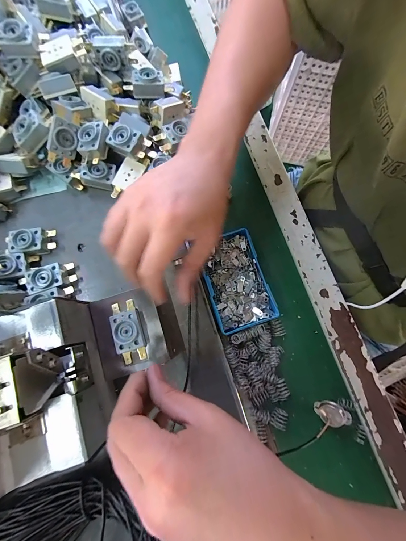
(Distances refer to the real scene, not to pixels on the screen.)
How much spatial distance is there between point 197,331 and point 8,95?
13.58 inches

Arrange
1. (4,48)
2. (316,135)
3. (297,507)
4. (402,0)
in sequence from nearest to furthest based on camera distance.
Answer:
1. (297,507)
2. (402,0)
3. (4,48)
4. (316,135)

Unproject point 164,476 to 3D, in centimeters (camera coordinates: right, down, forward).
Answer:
(-2.0, 10.8, 13.2)

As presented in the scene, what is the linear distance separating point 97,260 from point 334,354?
0.305 meters

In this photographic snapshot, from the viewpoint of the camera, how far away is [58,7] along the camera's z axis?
1.045 feet

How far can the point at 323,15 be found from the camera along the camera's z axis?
226 millimetres

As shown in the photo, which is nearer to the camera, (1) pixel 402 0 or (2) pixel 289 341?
(1) pixel 402 0

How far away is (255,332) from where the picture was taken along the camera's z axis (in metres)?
0.286

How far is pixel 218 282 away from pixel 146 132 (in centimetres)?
20.3

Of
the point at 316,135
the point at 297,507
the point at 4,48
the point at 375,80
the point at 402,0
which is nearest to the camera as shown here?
the point at 297,507

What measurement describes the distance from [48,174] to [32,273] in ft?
0.436

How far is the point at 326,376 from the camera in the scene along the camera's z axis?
0.968 ft

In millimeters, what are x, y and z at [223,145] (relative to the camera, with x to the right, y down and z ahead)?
(17, -104, 206)

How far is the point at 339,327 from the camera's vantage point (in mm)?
305

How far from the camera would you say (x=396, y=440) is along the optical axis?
0.275m

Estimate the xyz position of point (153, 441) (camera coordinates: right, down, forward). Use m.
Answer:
(-0.028, 0.097, 0.142)

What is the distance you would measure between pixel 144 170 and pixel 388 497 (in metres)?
0.441

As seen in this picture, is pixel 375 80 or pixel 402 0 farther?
pixel 375 80

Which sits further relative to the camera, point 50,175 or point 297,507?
point 50,175

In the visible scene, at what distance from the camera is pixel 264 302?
0.299 meters

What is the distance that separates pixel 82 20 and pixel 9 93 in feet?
0.534

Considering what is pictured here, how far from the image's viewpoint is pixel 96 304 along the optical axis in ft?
0.862

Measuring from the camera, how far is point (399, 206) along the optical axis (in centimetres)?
23.8
